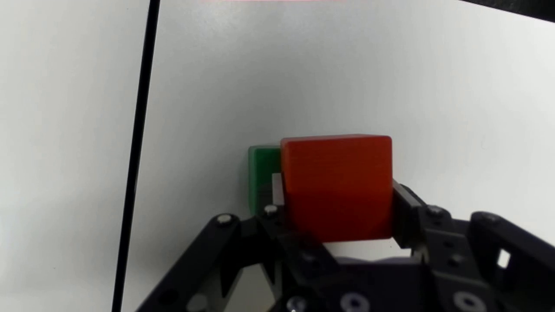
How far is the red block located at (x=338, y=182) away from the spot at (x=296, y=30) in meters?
0.145 meters
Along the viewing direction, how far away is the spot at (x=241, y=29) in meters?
0.228 meters
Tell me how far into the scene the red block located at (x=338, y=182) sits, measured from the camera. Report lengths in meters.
0.144 meters
